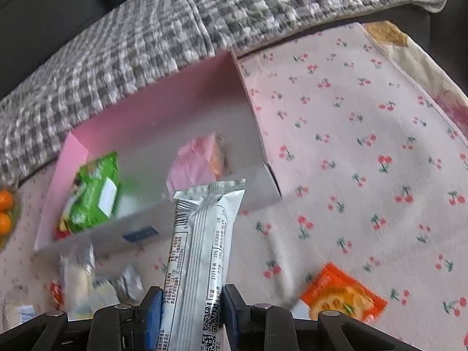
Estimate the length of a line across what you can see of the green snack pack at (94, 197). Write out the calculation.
Physical size ≈ 4.9 cm
Edge pixels: (71, 189), (114, 205)
Size in the image = √((114 − 71)² + (205 − 189)²) = 46 px
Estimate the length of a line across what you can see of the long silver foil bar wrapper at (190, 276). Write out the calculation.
Physical size ≈ 2.5 cm
Edge pixels: (166, 274), (225, 281)
Size in the image = √((225 − 166)² + (281 − 274)²) = 59 px
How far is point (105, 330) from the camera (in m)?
0.08
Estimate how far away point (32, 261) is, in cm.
38.0
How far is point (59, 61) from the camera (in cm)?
66.3
